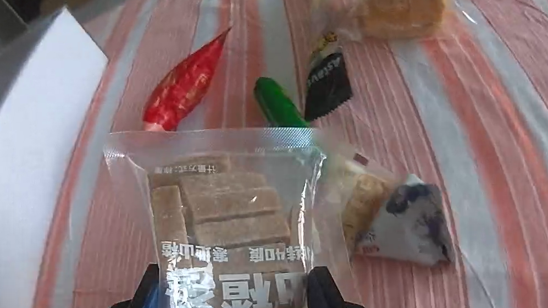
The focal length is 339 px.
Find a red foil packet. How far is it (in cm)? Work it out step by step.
Position in the image: (185, 86)
Opposite edges: (174, 65), (205, 94)
Size in pixels = sqrt((205 - 174)^2 + (94 - 65)^2) = 42 px
Physical size: about 3.6 cm
Depth = focal length * physical size / size in pixels = 339 * 3.6 / 42 = 29.1 cm
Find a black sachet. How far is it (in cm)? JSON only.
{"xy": [328, 78], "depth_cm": 22.0}
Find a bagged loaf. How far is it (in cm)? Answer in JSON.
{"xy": [396, 1], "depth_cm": 20.4}
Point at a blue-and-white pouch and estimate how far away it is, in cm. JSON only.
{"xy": [411, 224], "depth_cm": 13.7}
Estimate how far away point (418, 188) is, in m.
0.136
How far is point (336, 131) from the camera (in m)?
0.222
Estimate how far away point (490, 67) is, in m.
0.193
